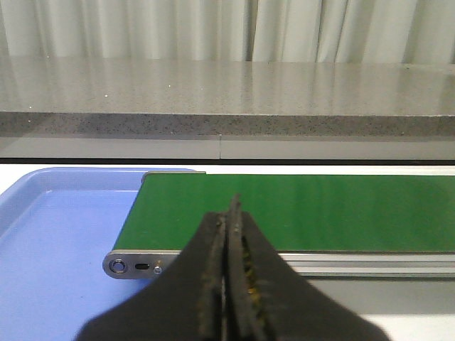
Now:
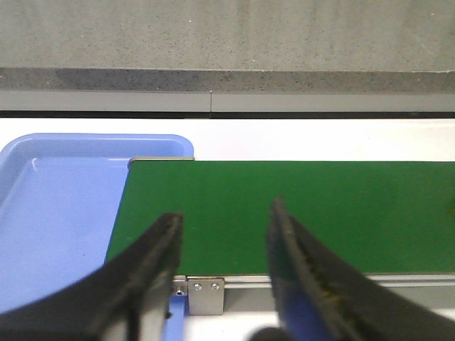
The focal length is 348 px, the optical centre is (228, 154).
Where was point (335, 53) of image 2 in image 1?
[333, 105]
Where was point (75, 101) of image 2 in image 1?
[93, 146]
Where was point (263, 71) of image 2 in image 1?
[268, 115]
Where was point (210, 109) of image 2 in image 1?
[220, 155]
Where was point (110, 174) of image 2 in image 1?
[121, 202]
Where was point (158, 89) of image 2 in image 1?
[171, 133]
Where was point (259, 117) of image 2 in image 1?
[266, 164]
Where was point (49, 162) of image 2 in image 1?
[62, 193]
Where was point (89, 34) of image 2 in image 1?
[112, 95]
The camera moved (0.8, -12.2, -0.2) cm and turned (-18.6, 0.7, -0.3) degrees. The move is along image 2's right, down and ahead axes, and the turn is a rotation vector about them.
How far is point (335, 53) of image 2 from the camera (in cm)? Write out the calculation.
In image 1: (333, 105)
Lens distortion: small
Without the rotation = (333, 105) rotated by (18.6, -0.7, 0.3) degrees = (340, -19)
Disparity in y = -19 - 53 = -72 px
Pixels from centre = -19 - 154 = -173 px
Depth = (focal length * move down - pixels from centre * move ahead) / disparity = (348 * (-12.2) - (-173) * (-0.2)) / (-72) = (-4245.6 - 34.6) / (-72) = -4280.2 / (-72) = 59.4 cm
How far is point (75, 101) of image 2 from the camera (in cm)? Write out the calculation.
In image 1: (93, 146)
Lens distortion: small
Without the rotation = (93, 146) rotated by (18.6, -0.7, 0.3) degrees = (80, 27)
Disparity in y = 27 - 101 = -74 px
Pixels from centre = 27 - 154 = -127 px
Depth = (focal length * move down - pixels from centre * move ahead) / disparity = (348 * (-12.2) - (-127) * (-0.2)) / (-74) = (-4245.6 - 25.4) / (-74) = -4271 / (-74) = 57.7 cm
